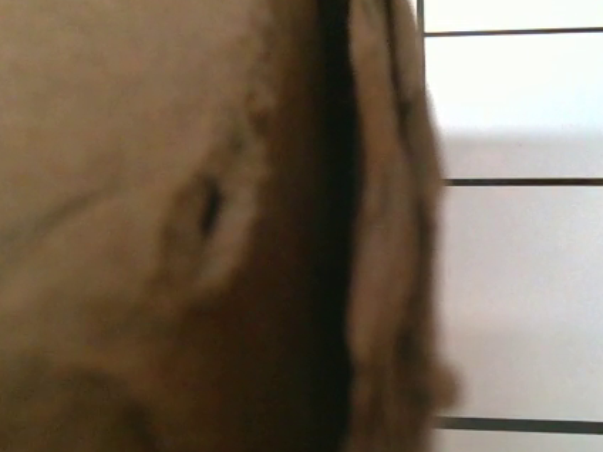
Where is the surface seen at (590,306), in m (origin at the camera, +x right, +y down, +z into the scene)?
(0.100, 0.027, 0.184)

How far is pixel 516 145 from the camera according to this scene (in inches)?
9.21

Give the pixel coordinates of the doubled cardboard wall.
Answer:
(361, 280)

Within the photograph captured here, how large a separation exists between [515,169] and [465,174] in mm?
20

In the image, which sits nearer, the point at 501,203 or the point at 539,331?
the point at 539,331

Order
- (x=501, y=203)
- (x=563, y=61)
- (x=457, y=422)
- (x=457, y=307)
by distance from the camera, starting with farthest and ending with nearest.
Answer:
1. (x=563, y=61)
2. (x=501, y=203)
3. (x=457, y=307)
4. (x=457, y=422)

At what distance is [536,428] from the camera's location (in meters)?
0.16

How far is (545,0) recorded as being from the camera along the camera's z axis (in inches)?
11.52

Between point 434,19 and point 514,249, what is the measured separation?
14.9 cm

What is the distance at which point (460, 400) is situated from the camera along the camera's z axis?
0.563 ft

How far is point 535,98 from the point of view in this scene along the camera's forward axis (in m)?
0.25

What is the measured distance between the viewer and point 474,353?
181 millimetres

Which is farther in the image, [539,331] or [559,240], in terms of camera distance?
[559,240]

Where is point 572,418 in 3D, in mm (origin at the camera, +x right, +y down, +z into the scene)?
(83, 59, 162)

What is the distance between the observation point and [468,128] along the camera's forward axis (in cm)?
24.4

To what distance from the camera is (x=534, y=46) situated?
272mm

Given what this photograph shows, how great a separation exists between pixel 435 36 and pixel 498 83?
0.156 feet

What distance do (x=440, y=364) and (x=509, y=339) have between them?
0.083 ft
